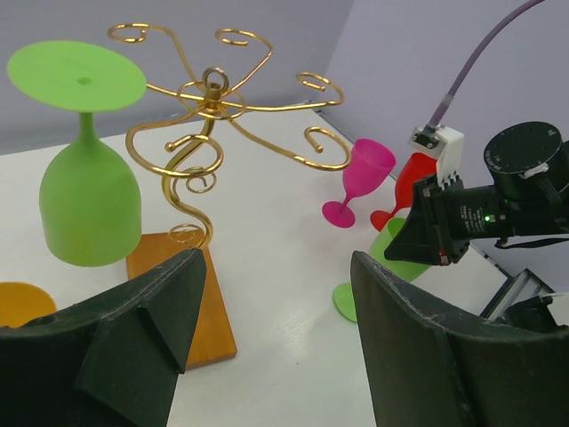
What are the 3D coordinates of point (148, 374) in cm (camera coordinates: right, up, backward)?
(-3.7, -4.2, -9.2)

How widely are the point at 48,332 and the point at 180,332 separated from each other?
6.1cm

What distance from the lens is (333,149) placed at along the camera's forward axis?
2.963 ft

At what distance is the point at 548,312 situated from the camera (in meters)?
0.487

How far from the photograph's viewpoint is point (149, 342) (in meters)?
0.093

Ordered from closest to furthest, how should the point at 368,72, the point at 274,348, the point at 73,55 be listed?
the point at 73,55 < the point at 274,348 < the point at 368,72

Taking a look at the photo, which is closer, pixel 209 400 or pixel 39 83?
pixel 39 83

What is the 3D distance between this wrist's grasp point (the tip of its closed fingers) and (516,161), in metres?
0.248

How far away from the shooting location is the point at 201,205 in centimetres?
63.5

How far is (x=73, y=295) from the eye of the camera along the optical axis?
459 millimetres

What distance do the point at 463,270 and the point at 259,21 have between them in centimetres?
70.1

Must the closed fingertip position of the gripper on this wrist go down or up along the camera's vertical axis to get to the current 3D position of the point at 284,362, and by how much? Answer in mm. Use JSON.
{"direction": "down", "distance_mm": 187}

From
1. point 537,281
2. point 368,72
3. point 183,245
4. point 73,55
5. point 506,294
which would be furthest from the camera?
point 368,72

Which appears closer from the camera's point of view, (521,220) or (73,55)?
(73,55)

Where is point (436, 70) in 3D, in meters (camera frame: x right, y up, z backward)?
(0.347, 0.342, -0.807)

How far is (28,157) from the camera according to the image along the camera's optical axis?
587 millimetres

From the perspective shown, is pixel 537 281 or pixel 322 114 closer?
pixel 537 281

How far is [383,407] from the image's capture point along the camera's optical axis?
0.097 metres

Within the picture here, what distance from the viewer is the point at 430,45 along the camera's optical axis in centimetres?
80.0

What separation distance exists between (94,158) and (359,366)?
446mm

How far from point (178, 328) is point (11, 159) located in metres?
0.640

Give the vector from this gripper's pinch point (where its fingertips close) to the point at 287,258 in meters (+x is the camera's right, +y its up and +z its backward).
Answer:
(0.003, -0.056, -0.463)

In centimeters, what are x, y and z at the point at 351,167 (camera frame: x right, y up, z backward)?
(11.4, 8.9, -63.0)

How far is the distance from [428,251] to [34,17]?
641 millimetres

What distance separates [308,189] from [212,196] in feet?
0.703

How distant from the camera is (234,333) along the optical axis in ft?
1.611

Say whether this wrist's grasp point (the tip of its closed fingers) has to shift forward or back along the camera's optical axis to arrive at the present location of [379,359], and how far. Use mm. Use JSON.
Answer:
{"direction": "back", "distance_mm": 47}
